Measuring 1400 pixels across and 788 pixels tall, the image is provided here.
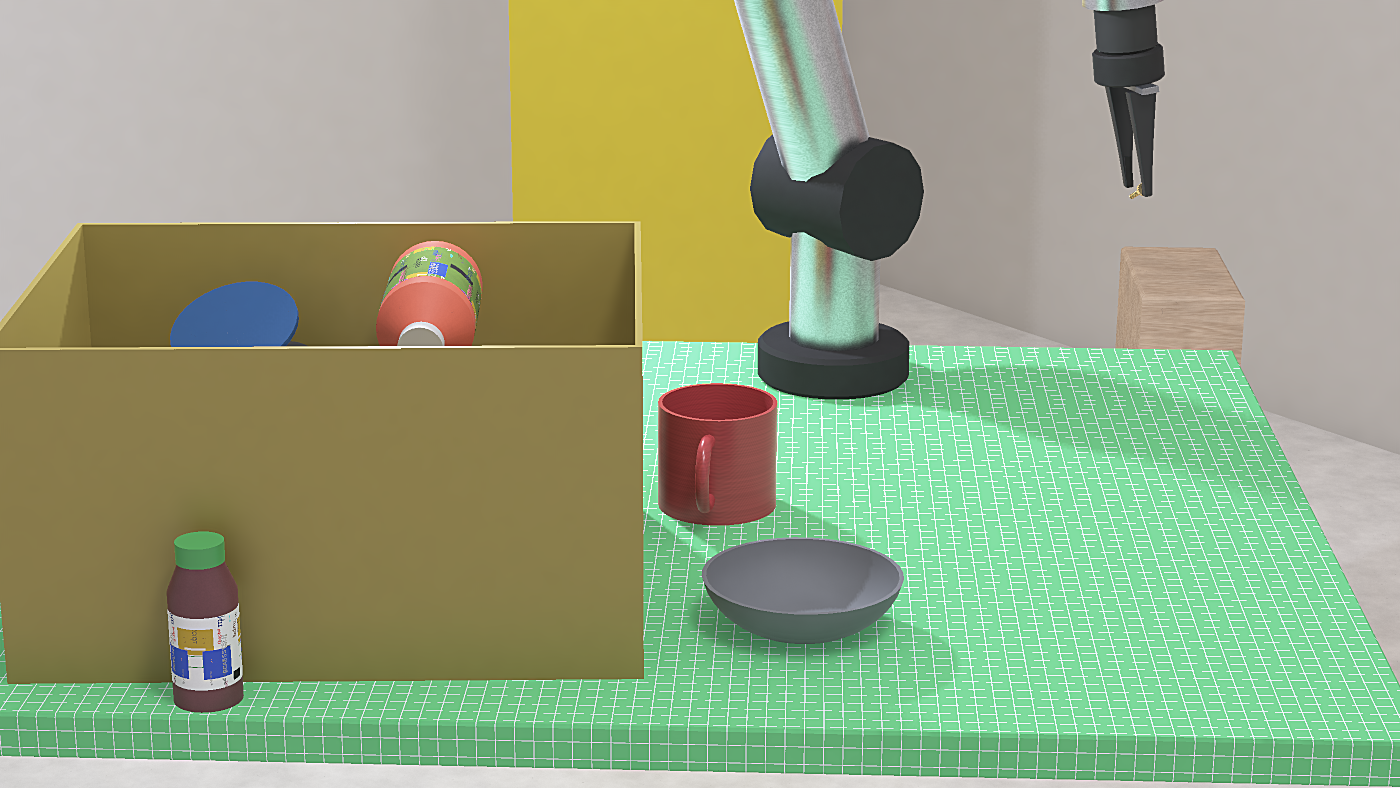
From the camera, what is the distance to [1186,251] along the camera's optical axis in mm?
3160

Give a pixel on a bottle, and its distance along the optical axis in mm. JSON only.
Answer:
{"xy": [431, 298], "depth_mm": 1721}

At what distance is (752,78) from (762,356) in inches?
55.57

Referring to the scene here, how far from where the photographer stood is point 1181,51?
4399 millimetres

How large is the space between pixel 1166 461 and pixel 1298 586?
257 mm

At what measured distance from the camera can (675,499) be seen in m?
1.920

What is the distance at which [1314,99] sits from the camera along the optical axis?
13.772ft

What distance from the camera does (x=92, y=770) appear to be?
3.129m

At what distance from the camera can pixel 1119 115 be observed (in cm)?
245.9

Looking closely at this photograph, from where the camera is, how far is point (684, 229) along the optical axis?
3.642 meters

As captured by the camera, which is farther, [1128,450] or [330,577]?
[1128,450]

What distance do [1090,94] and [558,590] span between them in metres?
3.111

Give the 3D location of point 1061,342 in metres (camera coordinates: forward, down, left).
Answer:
(4.760, -0.093, -0.656)

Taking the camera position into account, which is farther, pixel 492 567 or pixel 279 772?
pixel 279 772

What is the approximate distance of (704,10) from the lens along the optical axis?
3544mm

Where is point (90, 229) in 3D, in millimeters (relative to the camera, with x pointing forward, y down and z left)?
(1862, -117, 432)

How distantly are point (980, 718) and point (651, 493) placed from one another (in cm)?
44.1

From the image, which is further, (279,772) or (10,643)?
(279,772)
